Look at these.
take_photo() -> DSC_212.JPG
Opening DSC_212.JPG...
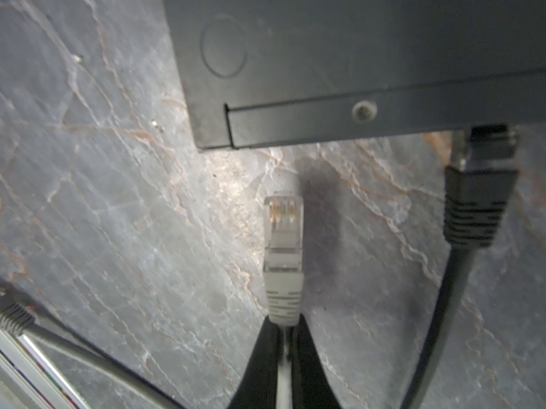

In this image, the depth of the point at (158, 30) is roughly 8 cm.
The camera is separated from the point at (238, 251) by 10 cm.
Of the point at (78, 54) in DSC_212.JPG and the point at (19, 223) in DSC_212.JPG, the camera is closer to the point at (78, 54) in DSC_212.JPG.
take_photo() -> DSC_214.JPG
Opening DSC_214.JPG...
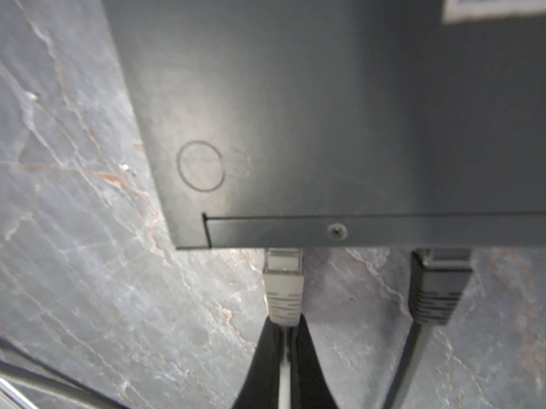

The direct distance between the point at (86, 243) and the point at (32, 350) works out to 10 cm.
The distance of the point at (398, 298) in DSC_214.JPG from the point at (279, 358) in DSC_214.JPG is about 5 cm.
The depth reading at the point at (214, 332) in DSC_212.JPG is 13 cm.
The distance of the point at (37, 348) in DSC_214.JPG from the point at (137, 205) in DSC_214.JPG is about 13 cm.
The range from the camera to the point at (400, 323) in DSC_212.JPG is 10 cm.
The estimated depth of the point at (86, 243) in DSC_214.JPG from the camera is 10 cm.
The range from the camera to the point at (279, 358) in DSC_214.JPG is 7 cm.
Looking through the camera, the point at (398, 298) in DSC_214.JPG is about 9 cm away.
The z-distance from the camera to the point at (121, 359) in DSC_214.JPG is 13 cm.
